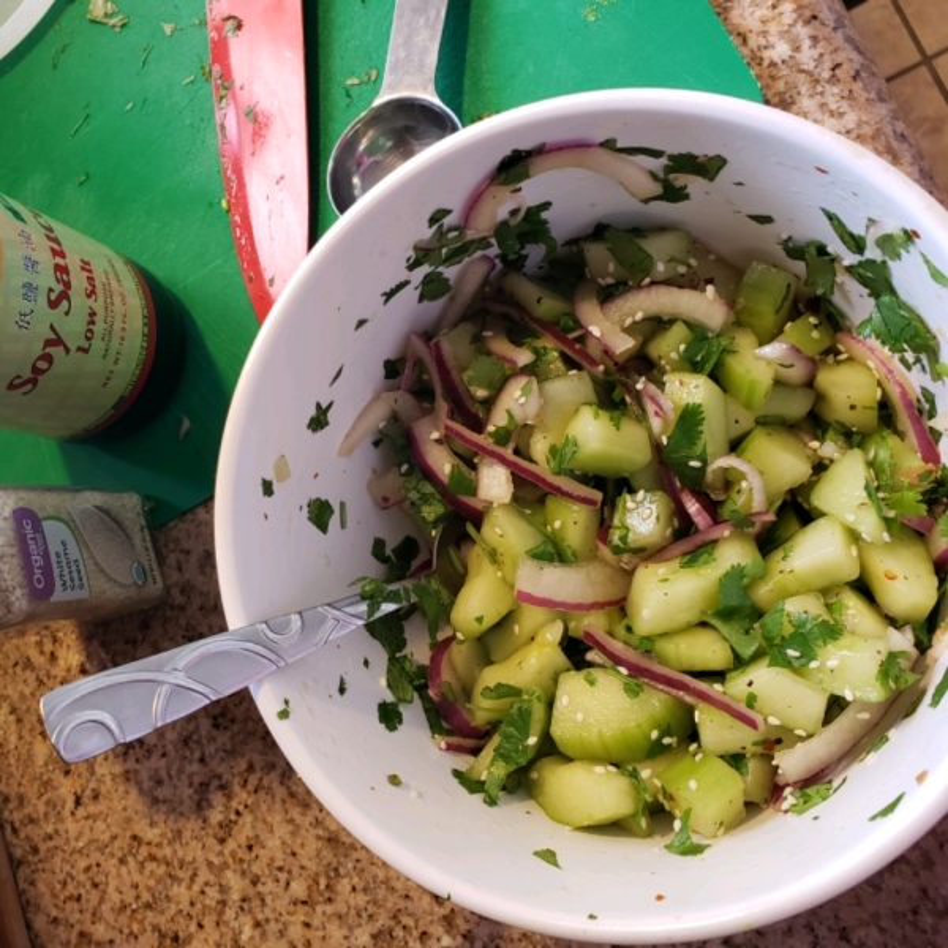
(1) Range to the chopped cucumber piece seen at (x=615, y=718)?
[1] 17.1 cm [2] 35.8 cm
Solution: [2]
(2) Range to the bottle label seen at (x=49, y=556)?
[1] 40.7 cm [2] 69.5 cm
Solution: [1]
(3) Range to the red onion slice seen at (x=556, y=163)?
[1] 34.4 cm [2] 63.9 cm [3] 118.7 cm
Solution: [1]
